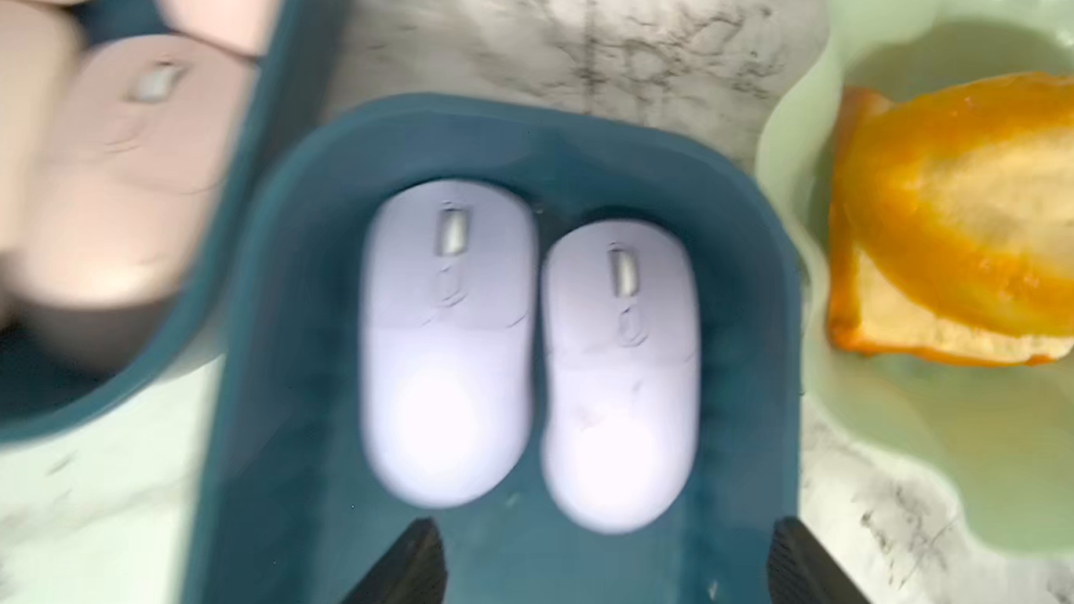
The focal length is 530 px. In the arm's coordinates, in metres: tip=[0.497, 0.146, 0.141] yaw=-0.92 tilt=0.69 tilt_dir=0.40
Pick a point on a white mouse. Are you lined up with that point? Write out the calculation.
White mouse: pixel (617, 275)
Where the gripper would land, going straight down: (566, 476)
Gap right in the picture ≈ 0.016 m
Gap up in the picture ≈ 0.063 m
Picture right, in the arm's axes = (cos(yaw), sin(yaw)) = (cos(-0.92), sin(-0.92)) = (0.606, -0.796)
Picture up, in the arm's axes = (-sin(yaw), cos(yaw)) = (0.796, 0.606)
Move = gap right · picture right + gap up · picture up = 0.016 · (0.606, -0.796) + 0.063 · (0.796, 0.606) = (0.060, 0.025) m
New position = tip + move = (0.497, 0.146) + (0.060, 0.025) = (0.557, 0.171) m
Length of the move = √(0.060² + 0.025²) = 0.065 m
Lined up (within 0.02 m)? 0.065 ≥ 0.02, so no
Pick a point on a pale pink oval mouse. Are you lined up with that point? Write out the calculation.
Pale pink oval mouse: pixel (125, 190)
Where the gripper would land, going straight down: (566, 476)
Gap right in the picture ≈ -0.142 m
Gap up in the picture ≈ 0.081 m
Picture right, in the arm's axes = (cos(yaw), sin(yaw)) = (cos(-0.92), sin(-0.92)) = (0.606, -0.796)
Picture up, in the arm's axes = (-sin(yaw), cos(yaw)) = (0.796, 0.606)
Move = gap right · picture right + gap up · picture up = -0.142 · (0.606, -0.796) + 0.081 · (0.796, 0.606) = (-0.022, 0.162) m
New position = tip + move = (0.497, 0.146) + (-0.022, 0.162) = (0.475, 0.308) m
Length of the move = √((-0.022)² + 0.162²) = 0.163 m
Lined up (within 0.02 m)? 0.163 ≥ 0.02, so no
